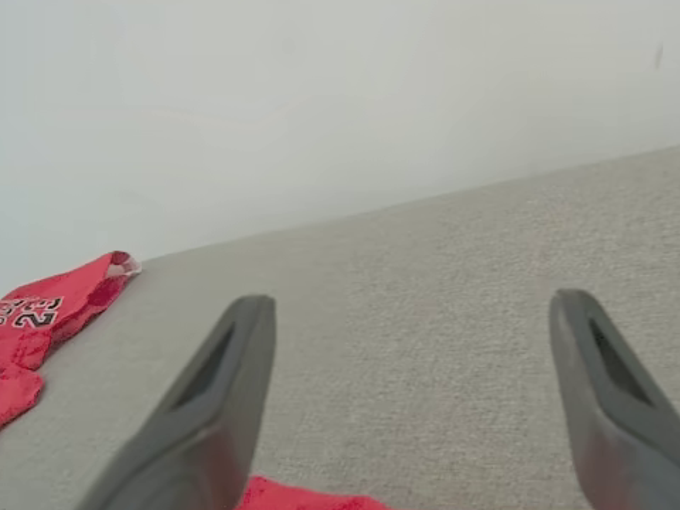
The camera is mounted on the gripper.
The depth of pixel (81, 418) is 40.7 cm.
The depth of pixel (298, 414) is 30.4 cm.
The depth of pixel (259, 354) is 10.4 cm.
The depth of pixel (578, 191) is 36.6 cm.
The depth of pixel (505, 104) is 55.6 cm.
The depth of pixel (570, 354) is 9.5 cm.
